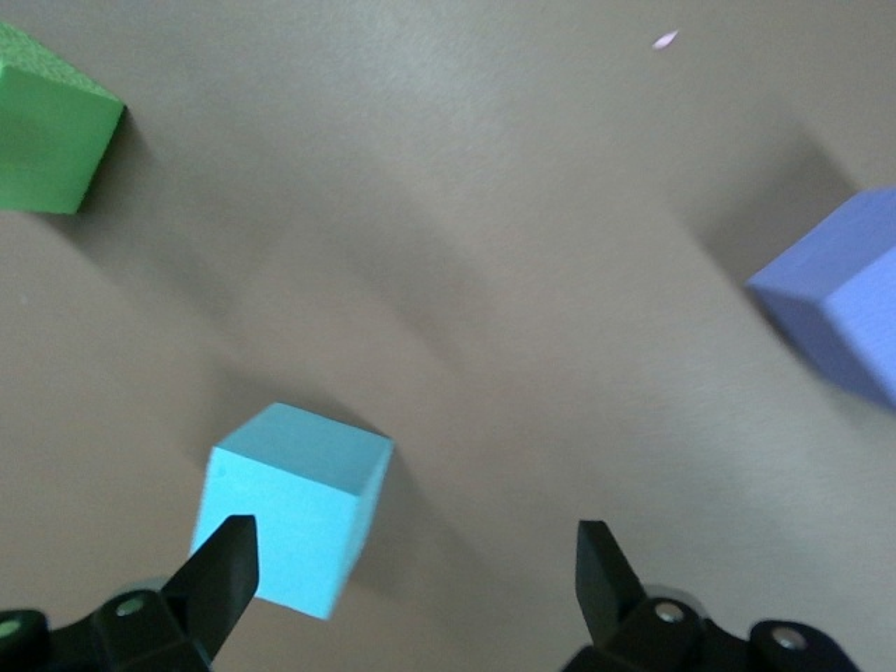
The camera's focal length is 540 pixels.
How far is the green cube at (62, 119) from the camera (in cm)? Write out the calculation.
Actual span: about 6.8 cm
Edge pixels: (62, 213), (63, 59)
Span in the image = sqrt((63 - 62)^2 + (213 - 59)^2) = 154 px
Distance from the camera = focal length * actual span / span in the image = 540 * 6.8 / 154 = 23.8 cm
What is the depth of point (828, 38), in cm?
21.6
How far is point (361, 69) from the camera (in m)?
0.237
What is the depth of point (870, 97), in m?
0.218
